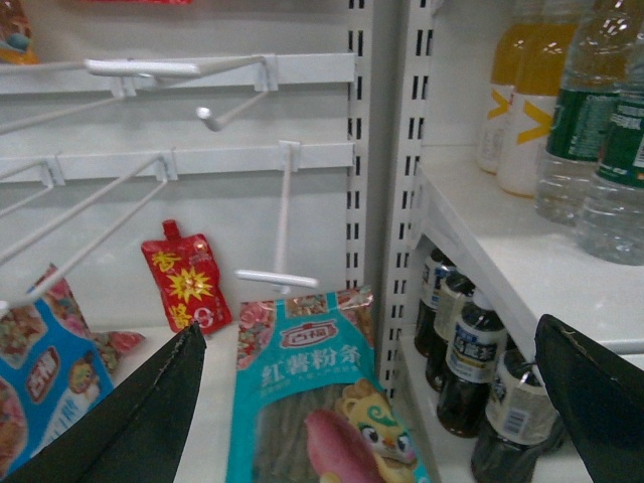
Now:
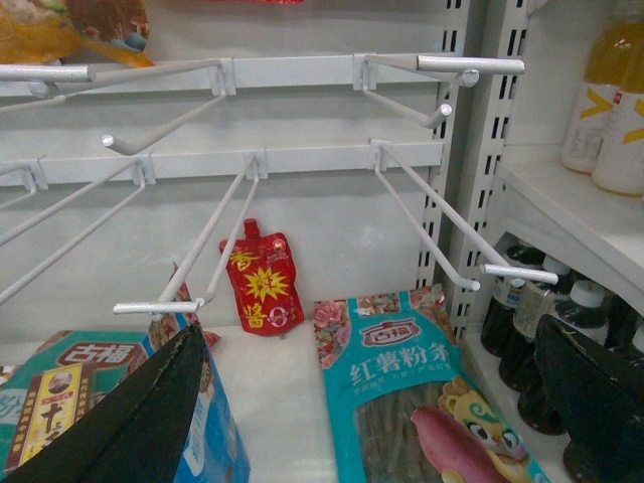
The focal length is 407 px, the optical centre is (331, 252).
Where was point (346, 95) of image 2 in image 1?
[254, 96]
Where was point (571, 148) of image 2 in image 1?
[483, 149]
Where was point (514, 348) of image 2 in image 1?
[439, 350]
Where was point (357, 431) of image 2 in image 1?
[255, 432]
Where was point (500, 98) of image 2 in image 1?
[413, 98]
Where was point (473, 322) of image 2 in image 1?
[408, 323]
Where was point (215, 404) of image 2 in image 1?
[97, 405]
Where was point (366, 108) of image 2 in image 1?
[276, 108]
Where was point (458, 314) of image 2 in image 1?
[392, 315]
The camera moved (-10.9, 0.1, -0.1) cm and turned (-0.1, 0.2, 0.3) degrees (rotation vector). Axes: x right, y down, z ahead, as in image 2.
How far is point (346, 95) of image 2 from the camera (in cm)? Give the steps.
Match in image 1: (254, 96)
Lens distortion: small
Corrected for the turn = (254, 96) rotated by (0.1, -0.2, -0.3) degrees = (252, 95)
Shift in x = 252 - 346 = -94 px
Pixels from centre = 252 - 331 = -79 px
Depth = (focal length * move right - pixels from centre * move ahead) / shift = (407 * (-10.9) - (-79) * (-0.1)) / (-94) = (-4436.3 - 7.9) / (-94) = -4444.2 / (-94) = 47.3 cm
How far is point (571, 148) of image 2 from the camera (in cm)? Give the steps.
Match in image 1: (483, 149)
Lens distortion: small
Corrected for the turn = (483, 149) rotated by (0.1, -0.2, -0.3) degrees = (481, 148)
Shift in x = 481 - 571 = -90 px
Pixels from centre = 481 - 331 = 150 px
Depth = (focal length * move right - pixels from centre * move ahead) / shift = (407 * (-10.9) - 150 * (-0.1)) / (-90) = (-4436.3 - (-15)) / (-90) = -4421.3 / (-90) = 49.1 cm
